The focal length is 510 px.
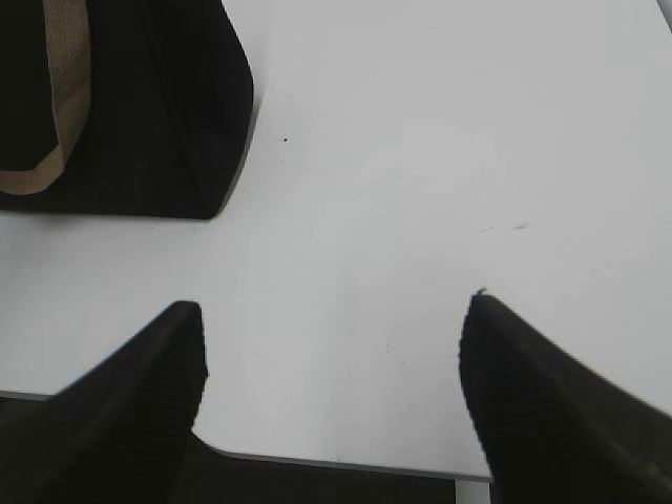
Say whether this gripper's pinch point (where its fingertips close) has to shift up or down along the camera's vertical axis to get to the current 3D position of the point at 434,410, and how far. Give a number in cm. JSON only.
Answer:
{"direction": "down", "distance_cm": 8.7}

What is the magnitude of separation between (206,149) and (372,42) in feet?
0.81

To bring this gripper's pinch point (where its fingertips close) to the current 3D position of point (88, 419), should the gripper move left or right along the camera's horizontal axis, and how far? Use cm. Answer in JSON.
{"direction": "left", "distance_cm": 3.4}

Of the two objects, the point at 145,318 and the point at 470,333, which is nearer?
the point at 470,333

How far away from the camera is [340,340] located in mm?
359

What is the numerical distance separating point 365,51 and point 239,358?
343mm

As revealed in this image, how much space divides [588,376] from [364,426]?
262 mm

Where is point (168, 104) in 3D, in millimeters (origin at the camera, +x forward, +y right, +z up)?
(345, -113, 86)

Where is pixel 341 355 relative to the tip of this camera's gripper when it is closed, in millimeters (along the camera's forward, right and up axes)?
(232, 4, -59)

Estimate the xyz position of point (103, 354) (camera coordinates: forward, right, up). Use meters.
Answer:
(0.362, -0.164, -0.085)

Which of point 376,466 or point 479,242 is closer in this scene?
point 376,466

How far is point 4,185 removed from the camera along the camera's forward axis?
390 millimetres

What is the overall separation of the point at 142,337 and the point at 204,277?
30.3cm

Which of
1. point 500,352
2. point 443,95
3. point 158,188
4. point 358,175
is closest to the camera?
point 500,352

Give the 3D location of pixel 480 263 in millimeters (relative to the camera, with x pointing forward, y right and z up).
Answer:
(389, 107, -23)

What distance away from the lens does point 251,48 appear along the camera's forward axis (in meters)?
0.55

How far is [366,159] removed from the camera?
0.46 m

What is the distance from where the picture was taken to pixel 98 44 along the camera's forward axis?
0.32m

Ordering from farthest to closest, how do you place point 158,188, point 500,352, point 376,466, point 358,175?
point 358,175 > point 158,188 > point 376,466 > point 500,352

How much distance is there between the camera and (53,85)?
1.076 feet

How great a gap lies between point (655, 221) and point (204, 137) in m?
0.35

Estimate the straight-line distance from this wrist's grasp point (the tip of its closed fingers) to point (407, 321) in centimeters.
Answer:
25.2

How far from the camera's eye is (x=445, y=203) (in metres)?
0.42

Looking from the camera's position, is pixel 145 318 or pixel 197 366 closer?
pixel 197 366

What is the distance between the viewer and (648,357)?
34.3 centimetres

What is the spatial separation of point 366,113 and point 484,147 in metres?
0.11

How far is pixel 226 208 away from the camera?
1.415ft
